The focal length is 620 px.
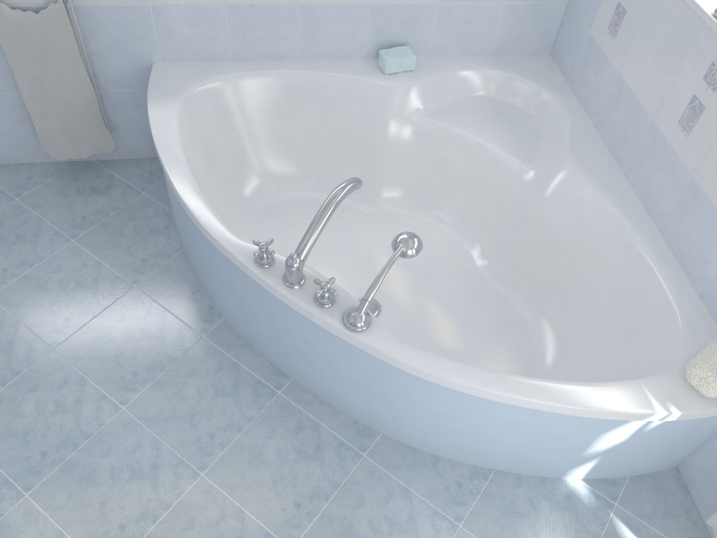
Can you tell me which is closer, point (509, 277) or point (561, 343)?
point (561, 343)

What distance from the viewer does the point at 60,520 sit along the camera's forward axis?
5.47ft

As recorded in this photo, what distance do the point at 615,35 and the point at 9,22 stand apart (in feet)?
6.50

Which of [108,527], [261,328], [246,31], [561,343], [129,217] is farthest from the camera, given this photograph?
[129,217]

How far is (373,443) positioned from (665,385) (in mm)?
824

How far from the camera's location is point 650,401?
1520 millimetres

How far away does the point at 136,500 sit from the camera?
1.72 metres

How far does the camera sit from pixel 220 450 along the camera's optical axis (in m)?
1.82

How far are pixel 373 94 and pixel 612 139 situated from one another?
859mm

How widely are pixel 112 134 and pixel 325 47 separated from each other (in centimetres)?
92

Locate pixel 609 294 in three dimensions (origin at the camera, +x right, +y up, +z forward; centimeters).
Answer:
(79, -8, 195)

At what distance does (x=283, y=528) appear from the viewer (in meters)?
1.70

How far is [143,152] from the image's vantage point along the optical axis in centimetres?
257

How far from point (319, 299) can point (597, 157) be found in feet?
3.72

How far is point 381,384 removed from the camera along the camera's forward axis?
169cm

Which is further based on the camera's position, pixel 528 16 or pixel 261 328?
pixel 528 16

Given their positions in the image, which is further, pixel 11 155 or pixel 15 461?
pixel 11 155

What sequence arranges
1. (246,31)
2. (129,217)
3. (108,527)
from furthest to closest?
(129,217) > (246,31) > (108,527)

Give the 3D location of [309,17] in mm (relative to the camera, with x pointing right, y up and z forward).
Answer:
(-177, 902, 2226)

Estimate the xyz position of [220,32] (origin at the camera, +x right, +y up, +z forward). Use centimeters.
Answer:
(-49, 84, 222)

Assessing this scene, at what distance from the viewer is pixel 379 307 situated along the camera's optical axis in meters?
2.16

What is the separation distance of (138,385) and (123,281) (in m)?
0.43

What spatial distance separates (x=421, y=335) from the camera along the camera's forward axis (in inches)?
82.9
